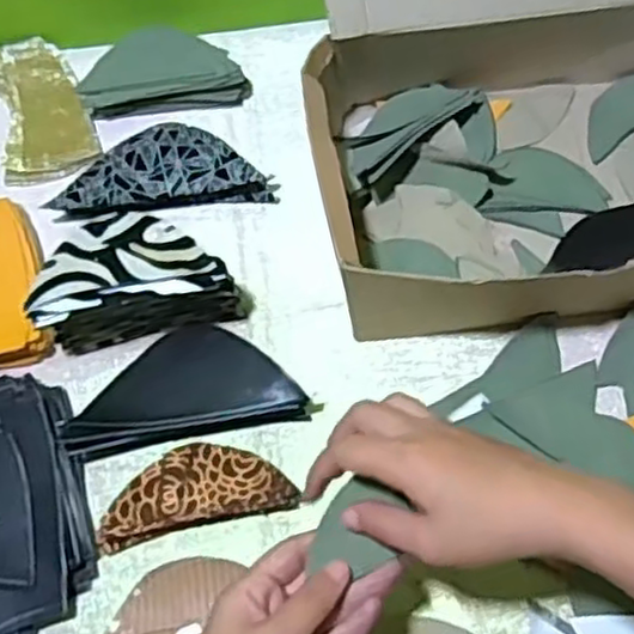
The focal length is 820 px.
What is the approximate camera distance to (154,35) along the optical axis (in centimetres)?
66.9

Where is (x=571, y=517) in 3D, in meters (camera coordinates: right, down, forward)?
(0.114, 0.089, 0.368)

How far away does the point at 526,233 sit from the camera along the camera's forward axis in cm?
59.4

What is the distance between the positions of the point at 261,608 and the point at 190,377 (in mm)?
181

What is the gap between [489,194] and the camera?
0.59 meters

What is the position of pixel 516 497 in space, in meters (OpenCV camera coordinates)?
(0.090, 0.080, 0.374)

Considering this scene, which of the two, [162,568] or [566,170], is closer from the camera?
[162,568]

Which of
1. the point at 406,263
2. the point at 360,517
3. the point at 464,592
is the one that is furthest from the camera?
the point at 406,263

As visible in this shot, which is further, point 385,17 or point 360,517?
point 385,17

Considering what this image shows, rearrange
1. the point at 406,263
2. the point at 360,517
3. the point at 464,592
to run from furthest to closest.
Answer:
the point at 406,263
the point at 464,592
the point at 360,517

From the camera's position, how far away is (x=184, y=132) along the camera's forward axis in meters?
0.65

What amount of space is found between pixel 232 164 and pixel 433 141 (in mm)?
152

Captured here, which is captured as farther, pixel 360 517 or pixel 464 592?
pixel 464 592

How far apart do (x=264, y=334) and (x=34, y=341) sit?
15.0 cm

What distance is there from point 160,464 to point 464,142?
30.5 cm

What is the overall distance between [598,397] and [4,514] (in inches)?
14.90

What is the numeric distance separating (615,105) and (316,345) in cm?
30.6

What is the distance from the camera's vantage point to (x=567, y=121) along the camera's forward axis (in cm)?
63.2

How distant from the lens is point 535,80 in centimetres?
63.5

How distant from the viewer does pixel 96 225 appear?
55.2 cm

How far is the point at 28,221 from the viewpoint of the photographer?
0.63 metres

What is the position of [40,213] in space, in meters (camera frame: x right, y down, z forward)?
(-0.202, -0.079, 0.639)

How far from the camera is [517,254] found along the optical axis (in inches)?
23.00
